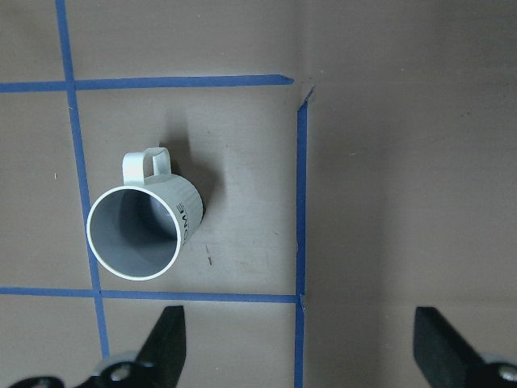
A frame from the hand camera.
(1) Depth estimate for the cup at x=140, y=222, please.
Solution: About 39.8 centimetres
(2) Do you know how wide the cup at x=140, y=222 is?
Solution: About 7.8 centimetres
(3) Please tell me how long the cup at x=140, y=222 is.
Solution: About 11.1 centimetres
